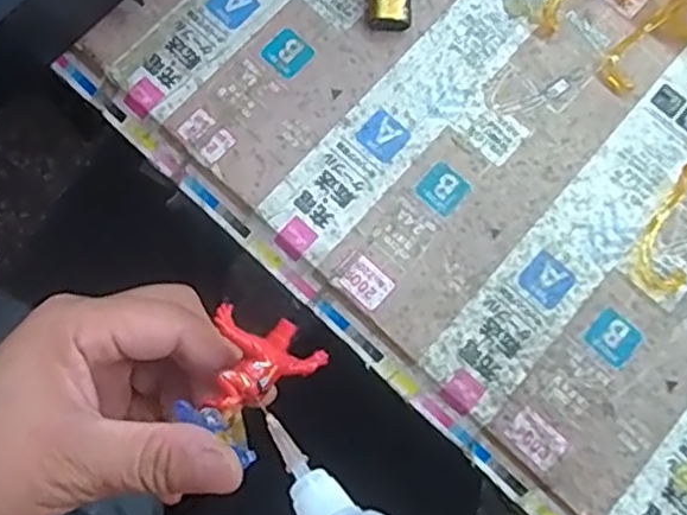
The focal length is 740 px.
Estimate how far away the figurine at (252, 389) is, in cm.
27.0
